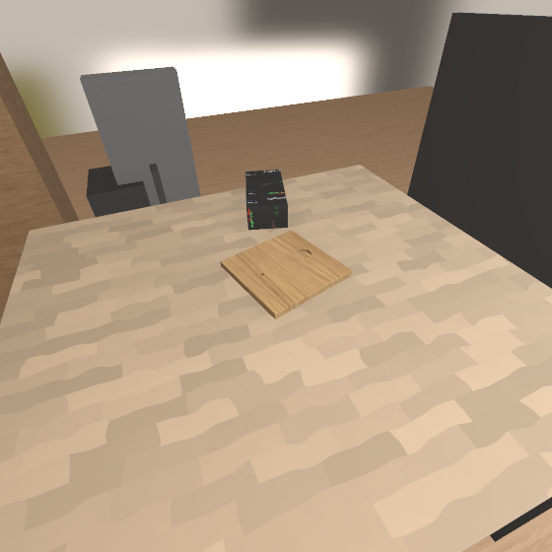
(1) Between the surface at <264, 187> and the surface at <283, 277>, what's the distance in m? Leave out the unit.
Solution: 0.222
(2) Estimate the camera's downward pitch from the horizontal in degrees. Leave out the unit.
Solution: 40
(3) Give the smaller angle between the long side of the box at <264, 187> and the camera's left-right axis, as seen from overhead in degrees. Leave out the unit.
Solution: 86
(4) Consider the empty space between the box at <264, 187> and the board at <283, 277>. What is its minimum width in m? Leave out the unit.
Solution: 0.023
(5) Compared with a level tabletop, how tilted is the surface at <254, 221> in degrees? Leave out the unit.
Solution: 90
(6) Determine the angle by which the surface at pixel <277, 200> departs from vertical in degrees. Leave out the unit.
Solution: 89
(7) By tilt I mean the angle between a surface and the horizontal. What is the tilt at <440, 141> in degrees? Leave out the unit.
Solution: 90
